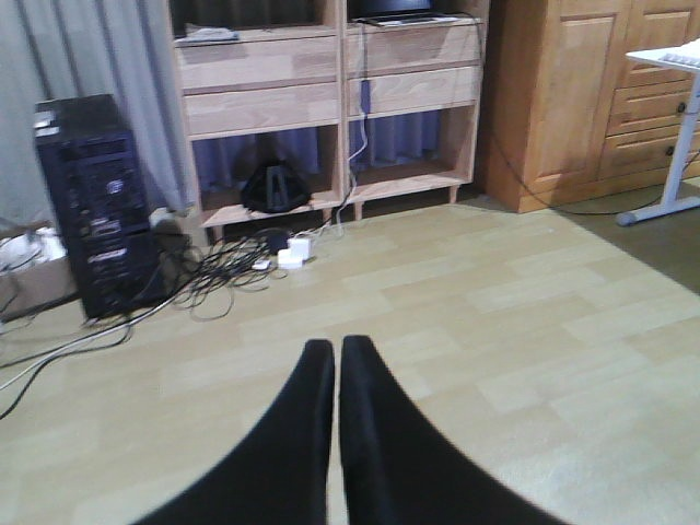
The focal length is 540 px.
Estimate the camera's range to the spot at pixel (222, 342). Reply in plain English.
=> It's about 5.3 ft away.
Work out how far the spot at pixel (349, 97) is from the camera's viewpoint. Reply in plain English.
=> The camera is 6.6 ft from the spot at pixel (349, 97).
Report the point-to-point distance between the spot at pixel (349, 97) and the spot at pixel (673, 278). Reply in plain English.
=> I get 4.2 ft.
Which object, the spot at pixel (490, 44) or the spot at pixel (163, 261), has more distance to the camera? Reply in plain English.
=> I think the spot at pixel (490, 44).
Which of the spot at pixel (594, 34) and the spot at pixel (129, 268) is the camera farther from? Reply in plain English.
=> The spot at pixel (594, 34) is deeper.
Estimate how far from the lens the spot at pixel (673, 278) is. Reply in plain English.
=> Maybe 6.0 ft.
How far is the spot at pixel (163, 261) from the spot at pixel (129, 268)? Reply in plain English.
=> approx 0.6 ft
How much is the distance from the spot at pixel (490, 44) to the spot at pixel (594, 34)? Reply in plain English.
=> I get 1.3 ft.
